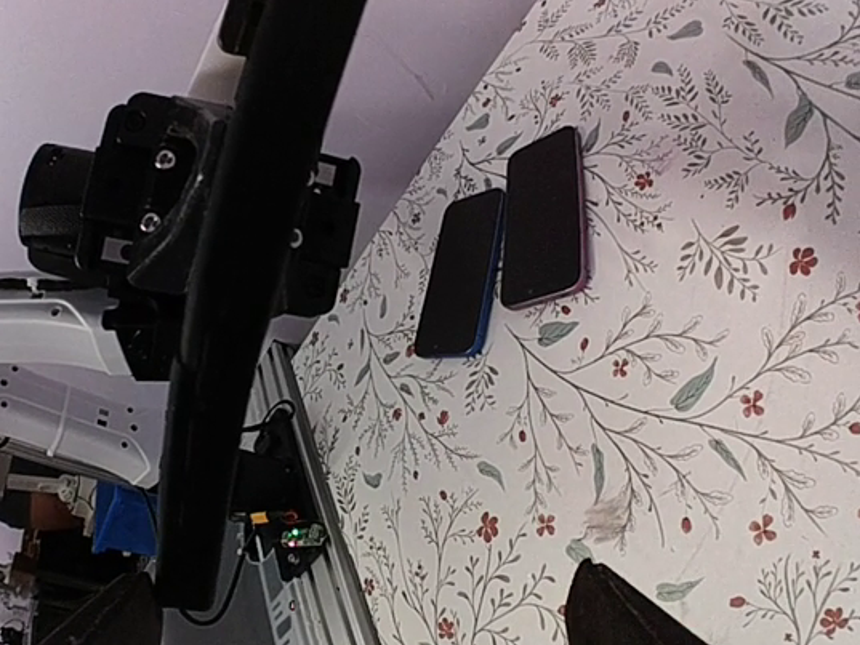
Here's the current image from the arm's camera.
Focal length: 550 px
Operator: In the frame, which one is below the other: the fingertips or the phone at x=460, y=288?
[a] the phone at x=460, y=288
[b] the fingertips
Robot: b
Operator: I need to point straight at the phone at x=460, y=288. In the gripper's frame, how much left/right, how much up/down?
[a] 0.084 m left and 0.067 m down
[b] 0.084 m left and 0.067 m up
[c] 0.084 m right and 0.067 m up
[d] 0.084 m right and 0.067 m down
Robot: d
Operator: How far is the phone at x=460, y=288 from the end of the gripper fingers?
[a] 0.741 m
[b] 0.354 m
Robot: b
